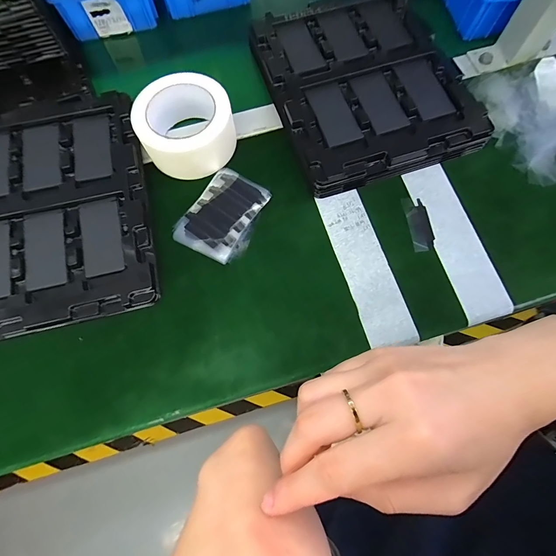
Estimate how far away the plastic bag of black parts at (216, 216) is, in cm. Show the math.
Endpoints: (244, 177), (201, 254)
Actual size ≈ 10.2 cm
Size in the image = √((244 − 201)² + (254 − 177)²) = 88 px
Focal length ≈ 320 px
Depth = focal length × actual size ÷ size in the image = 320 × 10.2 ÷ 88 = 37.1 cm
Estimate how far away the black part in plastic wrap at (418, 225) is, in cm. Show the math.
Endpoints: (409, 197), (424, 252)
Actual size ≈ 6.4 cm
Size in the image = √((424 − 409)² + (252 − 197)²) = 57 px
Depth = focal length × actual size ÷ size in the image = 320 × 6.4 ÷ 57 = 35.9 cm
